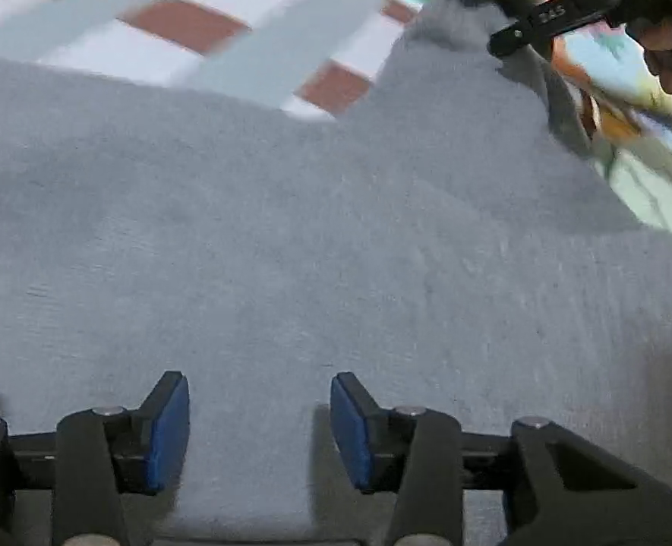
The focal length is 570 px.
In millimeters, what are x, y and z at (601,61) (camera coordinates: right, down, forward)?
(316, -240, 585)

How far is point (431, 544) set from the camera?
0.065 meters

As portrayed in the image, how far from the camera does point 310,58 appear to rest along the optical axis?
44.1 cm

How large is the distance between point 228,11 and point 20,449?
0.464m

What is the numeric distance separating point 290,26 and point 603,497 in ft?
1.571

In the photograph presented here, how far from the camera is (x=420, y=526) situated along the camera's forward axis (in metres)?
0.069

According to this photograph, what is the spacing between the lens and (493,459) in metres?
0.099

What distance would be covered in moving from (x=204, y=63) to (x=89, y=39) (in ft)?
0.310

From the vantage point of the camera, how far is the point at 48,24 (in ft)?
1.204

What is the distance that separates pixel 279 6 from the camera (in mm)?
493

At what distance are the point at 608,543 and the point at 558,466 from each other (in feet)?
0.105

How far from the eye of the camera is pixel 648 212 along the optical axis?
16.25 inches

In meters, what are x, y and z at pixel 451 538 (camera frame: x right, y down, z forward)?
(0.015, 0.033, 0.066)

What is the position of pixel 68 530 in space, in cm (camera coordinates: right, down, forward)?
(-3.3, 3.3, 6.1)

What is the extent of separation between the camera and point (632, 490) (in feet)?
0.234

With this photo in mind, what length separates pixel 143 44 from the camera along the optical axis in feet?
1.302
